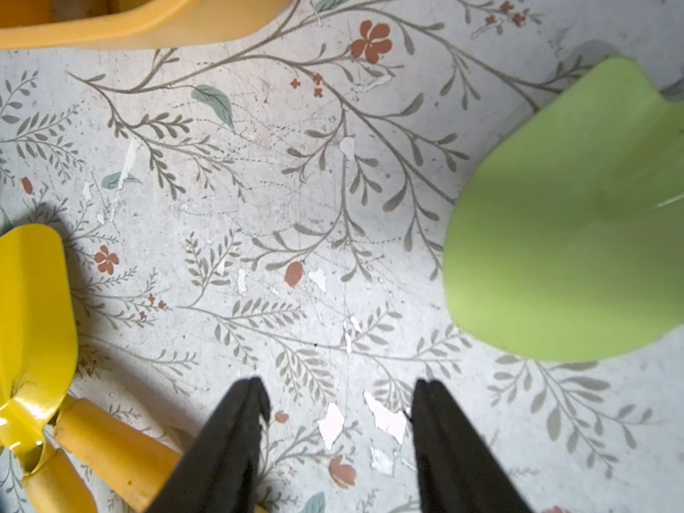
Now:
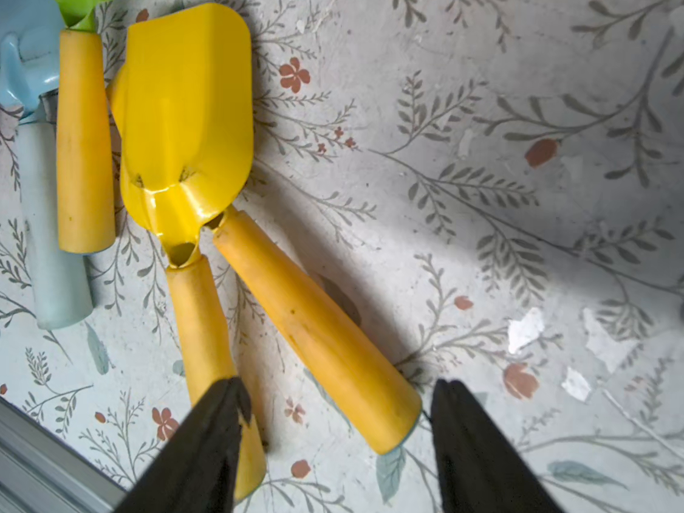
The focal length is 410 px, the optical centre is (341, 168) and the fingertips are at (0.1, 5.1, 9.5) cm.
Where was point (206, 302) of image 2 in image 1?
[65, 495]
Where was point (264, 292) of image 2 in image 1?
[105, 470]
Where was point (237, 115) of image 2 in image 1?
[55, 318]
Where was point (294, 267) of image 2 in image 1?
[135, 434]
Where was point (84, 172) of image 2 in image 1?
out of view
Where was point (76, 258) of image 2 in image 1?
out of view
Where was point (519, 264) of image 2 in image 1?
[309, 370]
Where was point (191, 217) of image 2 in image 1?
[33, 422]
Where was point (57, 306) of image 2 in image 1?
out of view
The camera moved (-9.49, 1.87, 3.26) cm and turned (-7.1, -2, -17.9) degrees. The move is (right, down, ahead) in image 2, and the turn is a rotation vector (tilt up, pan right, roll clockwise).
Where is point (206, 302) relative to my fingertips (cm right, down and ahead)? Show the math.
In image 1: (65, 495)
Lens distortion: small
Without the rotation = (65, 495) rotated by (7.1, 2, 17.9) degrees = (33, 327)
Parallax in x = 33 − 206 = -173 px
Pixels from centre = 33 − 341 = -308 px
Depth = (focal length × move right − pixels from centre × move ahead) ÷ parallax = (410 × (-9.49) − (-308) × 3.26) ÷ (-173) = (-3890.9 − (-1004.08)) ÷ (-173) = -2886.82 ÷ (-173) = 16.7 cm
Right of the camera ≈ -5.5 cm
Down from the camera ≈ 5.1 cm
From the fingertips = (right, down, depth) − fingertips = (-5.5, 5.1, 16.7) − (0.1, 5.1, 9.5) = (-5.6, 0.0, 7.2) cm
Between the fingers? no
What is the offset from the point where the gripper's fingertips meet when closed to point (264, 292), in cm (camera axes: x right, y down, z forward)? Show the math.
In image 1: (105, 470)
Lens distortion: small
Without the rotation = (105, 470) rotated by (7.1, 2, 17.9) degrees = (72, 318)
Parallax in x = 72 − 264 = -192 px
Pixels from centre = 72 − 341 = -269 px
Depth = (focal length × move right − pixels from centre × move ahead) ÷ parallax = (410 × (-9.49) − (-269) × 3.26) ÷ (-192) = (-3890.9 − (-876.94)) ÷ (-192) = -3013.96 ÷ (-192) = 15.7 cm
Right of the camera ≈ -2.9 cm
Down from the camera ≈ 4.4 cm
From the fingertips = (right, down, depth) − fingertips = (-2.9, 4.4, 15.7) − (0.1, 5.1, 9.5) = (-3.0, -0.7, 6.2) cm
Between the fingers? no
